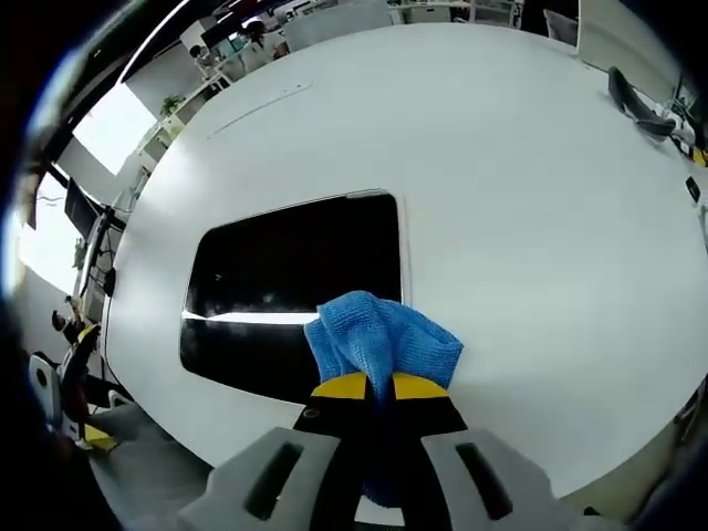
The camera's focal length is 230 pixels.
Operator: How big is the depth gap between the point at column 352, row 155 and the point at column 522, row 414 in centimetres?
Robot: Approximately 10.9 cm.
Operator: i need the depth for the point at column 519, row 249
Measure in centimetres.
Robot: Approximately 14.0 cm.
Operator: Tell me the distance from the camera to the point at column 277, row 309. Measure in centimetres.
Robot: Approximately 16.4 cm.
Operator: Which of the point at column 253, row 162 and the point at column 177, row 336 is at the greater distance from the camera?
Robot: The point at column 253, row 162.
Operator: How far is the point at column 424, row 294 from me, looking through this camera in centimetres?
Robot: Approximately 14.6 cm.
